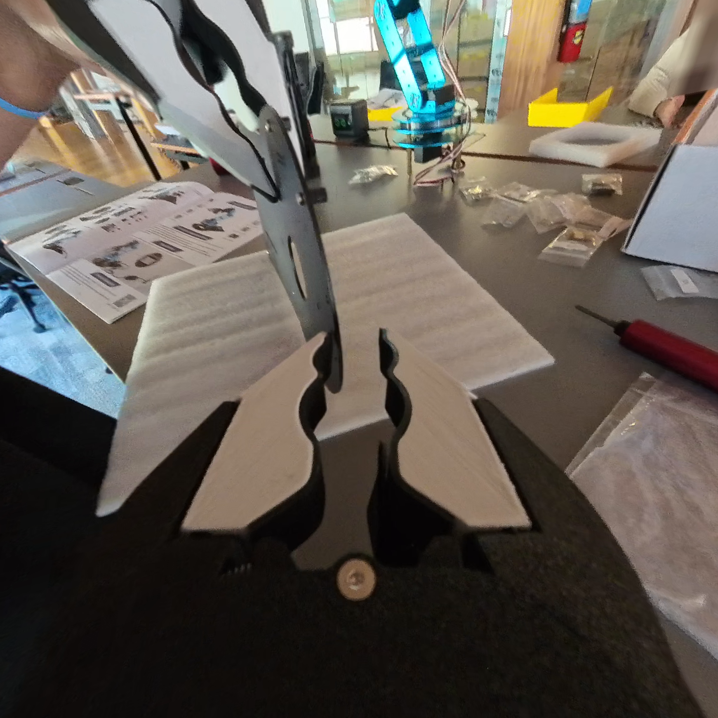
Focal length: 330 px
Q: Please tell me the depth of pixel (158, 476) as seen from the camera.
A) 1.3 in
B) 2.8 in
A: B
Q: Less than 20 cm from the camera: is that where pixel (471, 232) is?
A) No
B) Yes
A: A
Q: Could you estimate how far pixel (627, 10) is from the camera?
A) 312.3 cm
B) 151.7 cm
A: A
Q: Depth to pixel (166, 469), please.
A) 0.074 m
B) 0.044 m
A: A
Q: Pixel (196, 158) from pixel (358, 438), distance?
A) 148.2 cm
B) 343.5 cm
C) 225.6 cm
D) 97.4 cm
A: B
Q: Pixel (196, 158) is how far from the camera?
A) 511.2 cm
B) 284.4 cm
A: B
